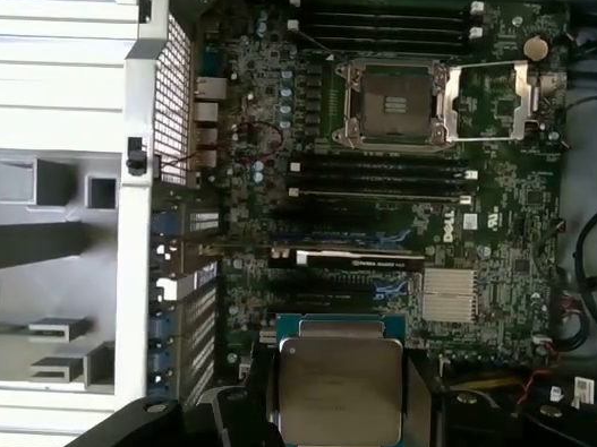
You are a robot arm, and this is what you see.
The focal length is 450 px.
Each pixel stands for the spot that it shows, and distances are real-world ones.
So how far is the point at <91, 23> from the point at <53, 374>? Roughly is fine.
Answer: around 31cm
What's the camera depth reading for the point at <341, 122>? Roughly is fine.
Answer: around 38cm
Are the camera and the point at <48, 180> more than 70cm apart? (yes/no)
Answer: no
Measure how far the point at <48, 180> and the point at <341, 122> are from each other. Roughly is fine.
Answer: around 25cm
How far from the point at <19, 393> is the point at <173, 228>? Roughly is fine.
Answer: around 29cm
